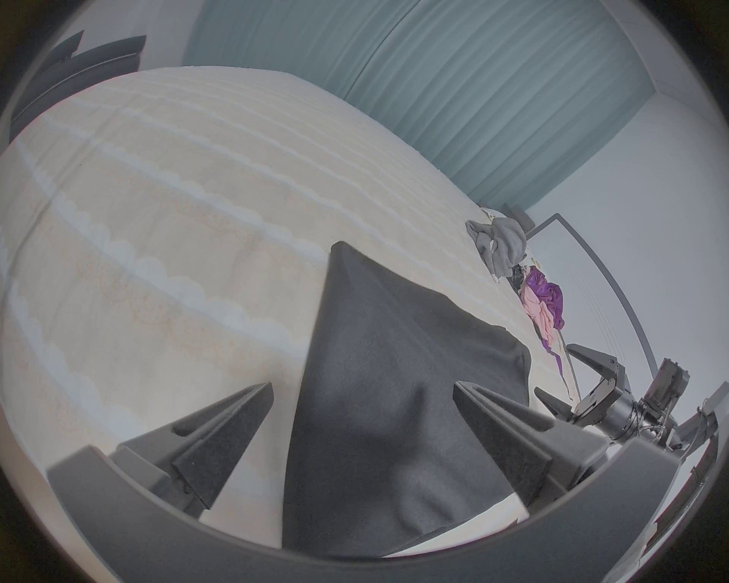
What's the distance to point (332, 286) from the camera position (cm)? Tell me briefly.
The depth is 14.5 cm.
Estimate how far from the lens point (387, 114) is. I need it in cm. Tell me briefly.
The camera is 107.2 cm from point (387, 114).
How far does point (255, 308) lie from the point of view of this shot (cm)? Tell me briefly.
Depth: 10.9 cm.
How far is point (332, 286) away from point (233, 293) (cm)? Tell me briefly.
About 6.8 cm, straight-line.
